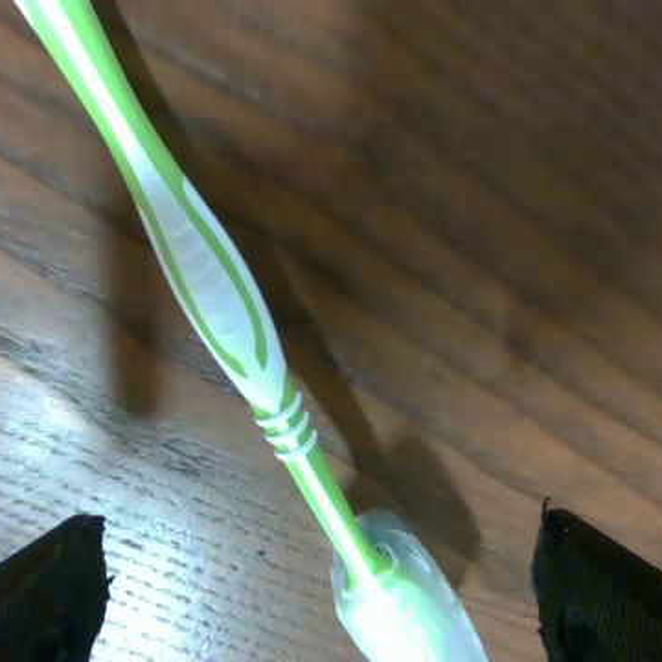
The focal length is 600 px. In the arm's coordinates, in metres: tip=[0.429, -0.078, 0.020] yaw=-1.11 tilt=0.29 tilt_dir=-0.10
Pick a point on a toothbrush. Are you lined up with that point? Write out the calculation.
Toothbrush: pixel (403, 616)
Where the gripper would land: (278, 462)
Offset right in the image ≈ 0.020 m
Offset up in the image ≈ -0.022 m
Image right, in the arm's axes = (cos(yaw), sin(yaw)) = (cos(-1.11), sin(-1.11)) = (0.445, -0.896)
Image up, in the arm's axes = (-sin(yaw), cos(yaw)) = (0.896, 0.445)
Move = offset right × image right + offset up × image up = 0.020 × (0.445, -0.896) + (-0.022) × (0.896, 0.445) = (-0.011, -0.028) m
New position = tip + move = (0.429, -0.078) + (-0.011, -0.028) = (0.418, -0.106) m
Distance to move = √((-0.011)² + (-0.028)²) = 0.030 m
Lined up (within 0.02 m)? 0.030 ≥ 0.02, so no
